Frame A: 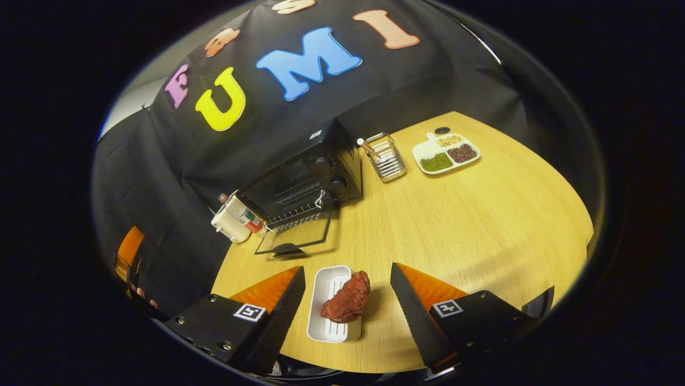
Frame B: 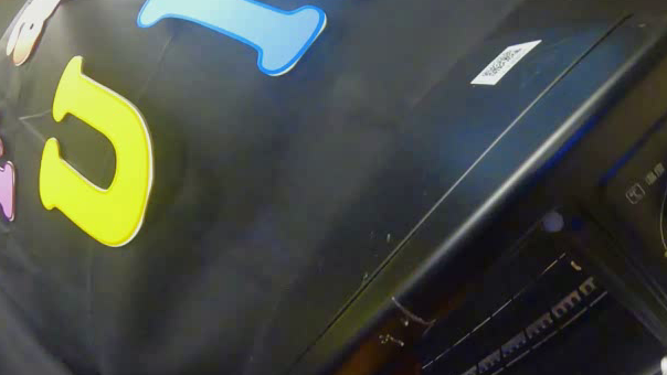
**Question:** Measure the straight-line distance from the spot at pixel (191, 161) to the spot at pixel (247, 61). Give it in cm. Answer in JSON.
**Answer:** {"answer_cm": 16.9}

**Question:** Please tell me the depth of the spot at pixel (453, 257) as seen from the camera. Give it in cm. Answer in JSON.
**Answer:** {"answer_cm": 6.7}

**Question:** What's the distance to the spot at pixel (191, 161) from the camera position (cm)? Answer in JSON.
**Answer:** {"answer_cm": 46.9}

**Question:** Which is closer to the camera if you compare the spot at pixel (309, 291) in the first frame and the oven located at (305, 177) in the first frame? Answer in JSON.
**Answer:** {"answer": "spot at pixel (309, 291) in the first frame"}

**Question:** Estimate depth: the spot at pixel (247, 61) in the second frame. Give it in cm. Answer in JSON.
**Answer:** {"answer_cm": 41.9}

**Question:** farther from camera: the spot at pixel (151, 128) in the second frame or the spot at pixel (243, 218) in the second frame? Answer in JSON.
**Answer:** {"answer": "spot at pixel (243, 218) in the second frame"}

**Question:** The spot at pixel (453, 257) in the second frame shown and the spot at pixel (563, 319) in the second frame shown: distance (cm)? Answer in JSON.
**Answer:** {"answer_cm": 18.3}

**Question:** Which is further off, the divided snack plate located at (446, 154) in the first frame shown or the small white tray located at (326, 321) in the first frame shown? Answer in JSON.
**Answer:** {"answer": "divided snack plate"}

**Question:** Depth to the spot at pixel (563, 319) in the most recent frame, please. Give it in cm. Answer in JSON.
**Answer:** {"answer_cm": 17.8}

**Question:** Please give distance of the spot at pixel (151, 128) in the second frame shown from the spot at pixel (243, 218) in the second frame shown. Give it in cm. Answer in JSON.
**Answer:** {"answer_cm": 21.0}

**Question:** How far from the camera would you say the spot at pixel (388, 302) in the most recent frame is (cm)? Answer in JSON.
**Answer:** {"answer_cm": 7.6}

